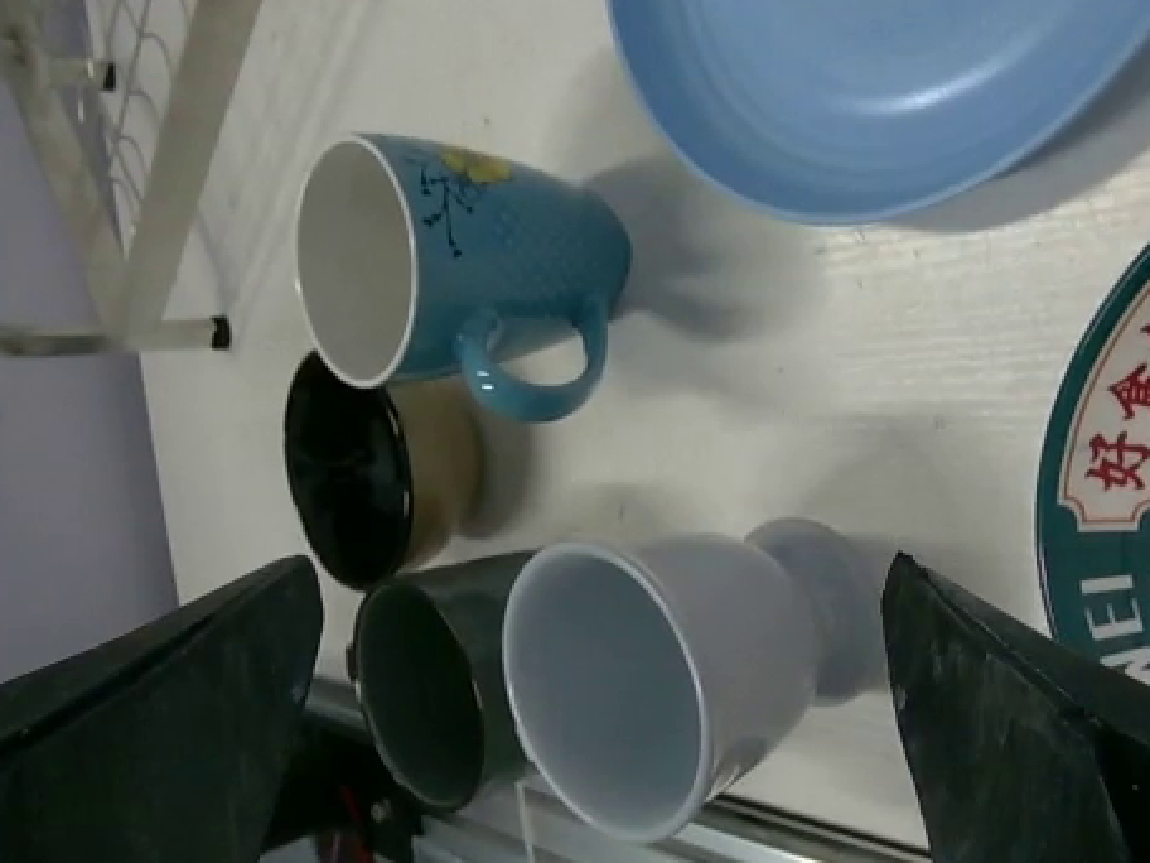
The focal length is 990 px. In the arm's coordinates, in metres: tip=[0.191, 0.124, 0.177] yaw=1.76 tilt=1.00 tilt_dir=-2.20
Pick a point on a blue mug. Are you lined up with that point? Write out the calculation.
Blue mug: at (447, 258)
Spot straight below the gripper: (1050, 444)
Offset right in the image ~ -0.159 m
Offset up in the image ~ 0.045 m
Image right, in the arm's axes = (cos(yaw), sin(yaw)) = (cos(1.76), sin(1.76)) = (-0.188, 0.982)
Image up, in the arm's axes = (-sin(yaw), cos(yaw)) = (-0.982, -0.188)
Move = offset right * image right + offset up * image up = -0.159 * (-0.188, 0.982) + 0.045 * (-0.982, -0.188) = (-0.014, -0.165) m
Target = tip + move = (0.191, 0.124) + (-0.014, -0.165) = (0.177, -0.041) m
Distance to move = sqrt((-0.014)**2 + (-0.165)**2) = 0.166 m
Lined up (within 0.02 m)? 0.166 >= 0.02, so no
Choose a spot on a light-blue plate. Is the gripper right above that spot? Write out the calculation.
Light-blue plate: at (856, 34)
Spot straight below the gripper: (1050, 444)
Offset right in the image ~ -0.075 m
Offset up in the image ~ 0.109 m
Image right, in the arm's axes = (cos(yaw), sin(yaw)) = (cos(1.76), sin(1.76)) = (-0.188, 0.982)
Image up, in the arm's axes = (-sin(yaw), cos(yaw)) = (-0.982, -0.188)
Move = offset right * image right + offset up * image up = -0.075 * (-0.188, 0.982) + 0.109 * (-0.982, -0.188) = (-0.093, -0.094) m
Target = tip + move = (0.191, 0.124) + (-0.093, -0.094) = (0.098, 0.030) m
Distance to move = sqrt((-0.093)**2 + (-0.094)**2) = 0.132 m
Lined up (within 0.02 m)? 0.132 >= 0.02, so no
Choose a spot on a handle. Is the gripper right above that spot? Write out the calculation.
Handle: at (525, 399)
Spot straight below the gripper: (1050, 444)
Offset right in the image ~ -0.139 m
Offset up in the image ~ 0.002 m
Image right, in the arm's axes = (cos(yaw), sin(yaw)) = (cos(1.76), sin(1.76)) = (-0.188, 0.982)
Image up, in the arm's axes = (-sin(yaw), cos(yaw)) = (-0.982, -0.188)
Move = offset right * image right + offset up * image up = -0.139 * (-0.188, 0.982) + 0.002 * (-0.982, -0.188) = (0.024, -0.137) m
Target = tip + move = (0.191, 0.124) + (0.024, -0.137) = (0.215, -0.013) m
Distance to move = sqrt(0.024**2 + (-0.137)**2) = 0.139 m
Lined up (within 0.02 m)? 0.139 >= 0.02, so no
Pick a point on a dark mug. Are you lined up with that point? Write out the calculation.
Dark mug: at (429, 682)
Spot straight below the gripper: (1050, 444)
Offset right in the image ~ -0.230 m
Offset up in the image ~ -0.128 m
Image right, in the arm's axes = (cos(yaw), sin(yaw)) = (cos(1.76), sin(1.76)) = (-0.188, 0.982)
Image up, in the arm's axes = (-sin(yaw), cos(yaw)) = (-0.982, -0.188)
Move = offset right * image right + offset up * image up = -0.230 * (-0.188, 0.982) + (-0.128) * (-0.982, -0.188) = (0.169, -0.202) m
Target = tip + move = (0.191, 0.124) + (0.169, -0.202) = (0.360, -0.078) m
Distance to move = sqrt(0.169**2 + (-0.202)**2) = 0.263 m
Lined up (within 0.02 m)? 0.263 >= 0.02, so no
